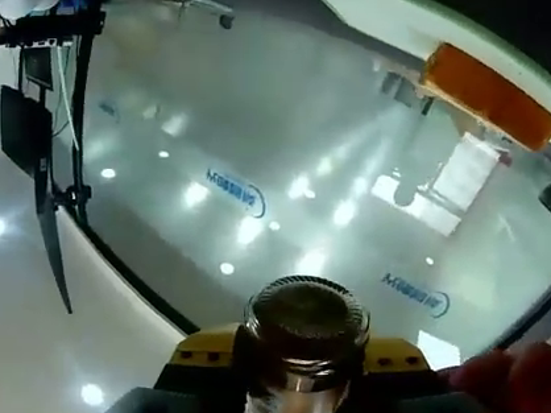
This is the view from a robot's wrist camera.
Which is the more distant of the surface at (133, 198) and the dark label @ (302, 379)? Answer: The surface at (133, 198).
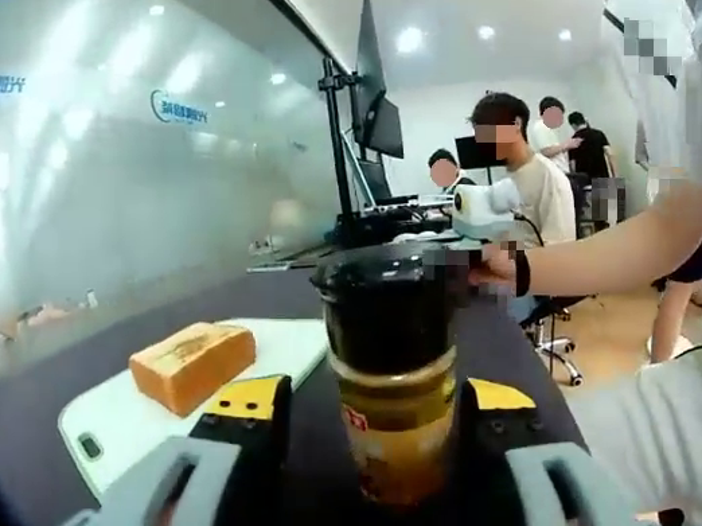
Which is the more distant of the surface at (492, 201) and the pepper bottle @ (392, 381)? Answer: The surface at (492, 201).
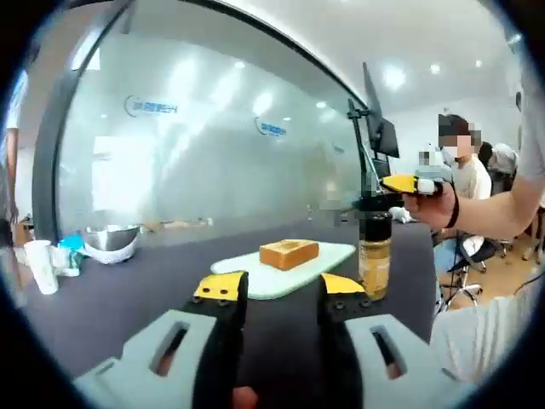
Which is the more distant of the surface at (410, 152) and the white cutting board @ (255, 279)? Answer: The surface at (410, 152).
